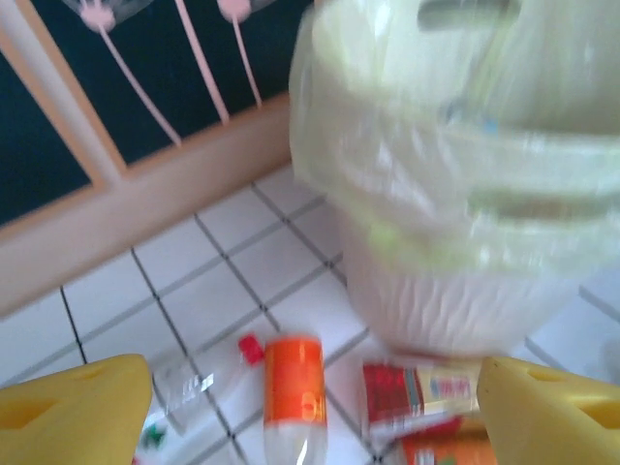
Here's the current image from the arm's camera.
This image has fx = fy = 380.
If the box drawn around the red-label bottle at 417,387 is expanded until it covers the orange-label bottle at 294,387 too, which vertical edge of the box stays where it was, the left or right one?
right

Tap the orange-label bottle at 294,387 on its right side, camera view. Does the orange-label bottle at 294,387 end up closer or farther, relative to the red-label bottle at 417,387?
farther

